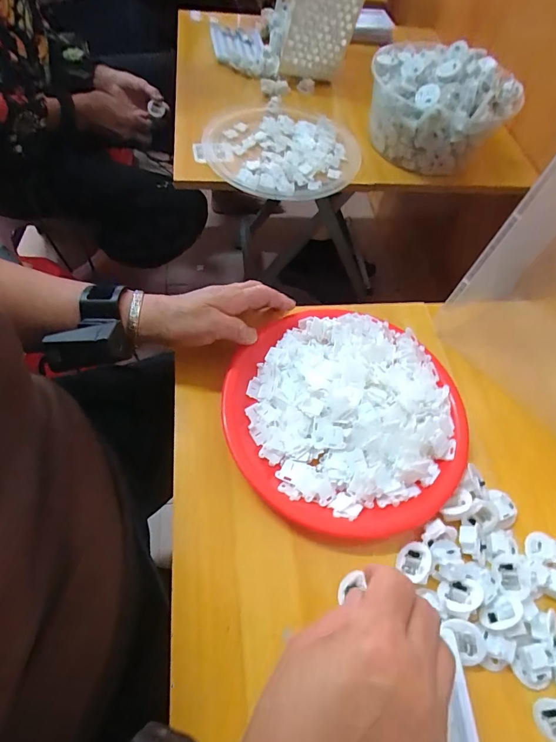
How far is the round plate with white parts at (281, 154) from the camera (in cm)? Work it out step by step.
Endpoints: (200, 154), (360, 154)
Actual span ≈ 24.8 cm
Span in pixels = 360 − 200 = 160 px
Focal length ≈ 400 px
Depth = focal length × actual span / span in pixels = 400 × 24.8 / 160 = 62.0 cm
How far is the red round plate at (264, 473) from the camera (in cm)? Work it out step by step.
Endpoints: (221, 424), (469, 425)
Actual span ≈ 23.5 cm
Span in pixels = √((469 − 221)² + (425 − 424)²) = 248 px
Depth = focal length × actual span / span in pixels = 400 × 23.5 / 248 = 37.9 cm
